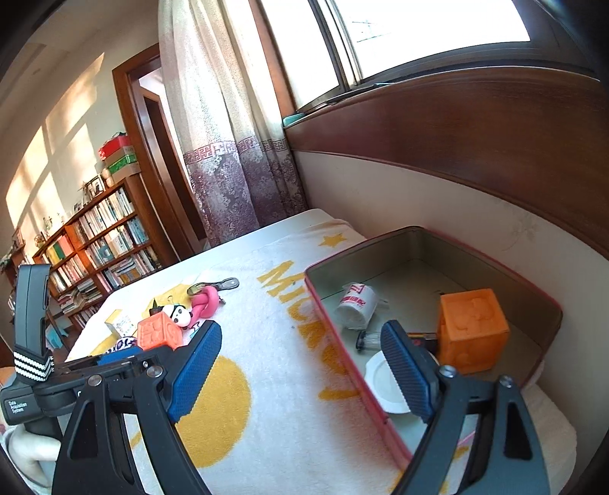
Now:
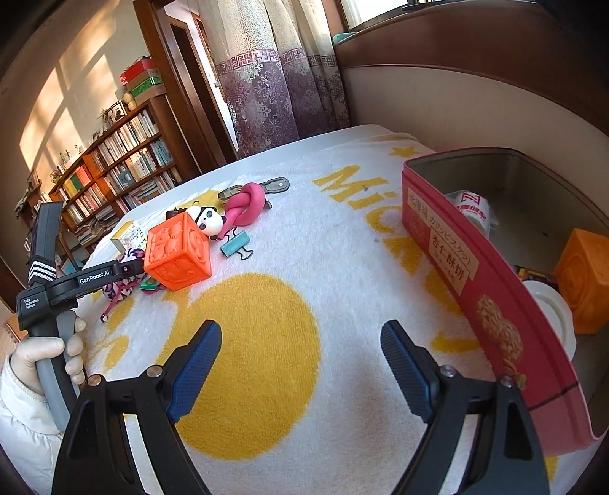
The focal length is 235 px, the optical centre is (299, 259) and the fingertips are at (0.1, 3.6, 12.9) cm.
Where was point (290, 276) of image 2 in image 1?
[235, 356]
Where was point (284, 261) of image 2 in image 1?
[232, 346]
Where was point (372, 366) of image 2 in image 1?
[281, 409]
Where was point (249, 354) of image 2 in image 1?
[209, 405]
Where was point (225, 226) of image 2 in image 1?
[192, 320]
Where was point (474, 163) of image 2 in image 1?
[374, 251]
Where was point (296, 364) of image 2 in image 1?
[236, 409]
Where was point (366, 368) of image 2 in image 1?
[278, 410]
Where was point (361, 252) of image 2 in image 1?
[281, 336]
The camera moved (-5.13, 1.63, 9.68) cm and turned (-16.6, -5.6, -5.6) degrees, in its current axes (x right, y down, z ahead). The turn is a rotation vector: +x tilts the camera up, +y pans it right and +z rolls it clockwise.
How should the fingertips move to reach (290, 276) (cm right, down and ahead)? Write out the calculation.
Same point in image 1: (235, 356)
Lens distortion: too large to triangulate
Depth by eye ≈ 19.6 cm
Right of the camera = (x - centre x) * depth / focal length = (290 - 299) * 19.6 / 235 = -0.8 cm
Down from the camera = (y - centre y) * depth / focal length = (276 - 259) * 19.6 / 235 = 1.4 cm
From the fingertips = (right, down, depth) - fingertips = (-0.8, 1.4, 19.6) - (0.1, 3.6, 12.9) = (-0.9, -2.2, 6.7) cm
If I closed now, would that point be between the fingertips? no
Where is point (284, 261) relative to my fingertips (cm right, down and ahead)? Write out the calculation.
Same point in image 1: (232, 346)
Lens distortion: too large to triangulate
Depth by eye ≈ 21.3 cm
Right of the camera = (x - centre x) * depth / focal length = (284 - 299) * 21.3 / 235 = -1.4 cm
Down from the camera = (y - centre y) * depth / focal length = (261 - 259) * 21.3 / 235 = 0.2 cm
From the fingertips = (right, down, depth) - fingertips = (-1.4, 0.2, 21.3) - (0.1, 3.6, 12.9) = (-1.5, -3.4, 8.4) cm
If I closed now, would that point be between the fingertips? no
